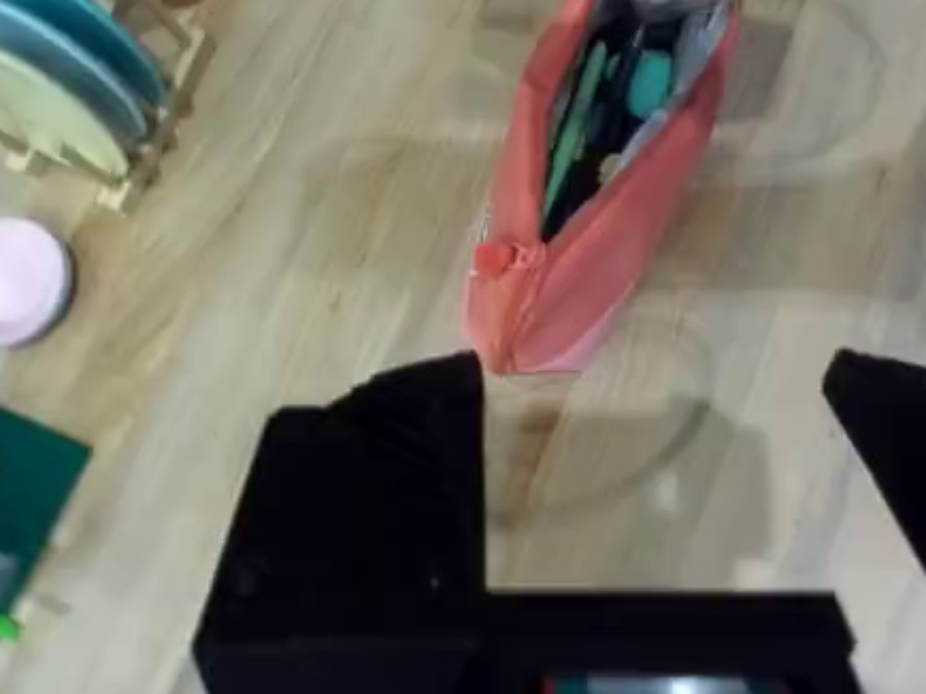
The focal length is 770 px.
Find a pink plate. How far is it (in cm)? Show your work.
Location: (5, 277)
Opposite edges: (4, 220), (4, 345)
Size in the image = 345 - 220 = 125 px
Actual size: about 7.7 cm
Depth = focal length * actual size / size in the image = 770 * 7.7 / 125 = 47.4 cm
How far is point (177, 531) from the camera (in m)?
0.437
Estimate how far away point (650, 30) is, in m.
0.439
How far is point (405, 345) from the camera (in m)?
0.450
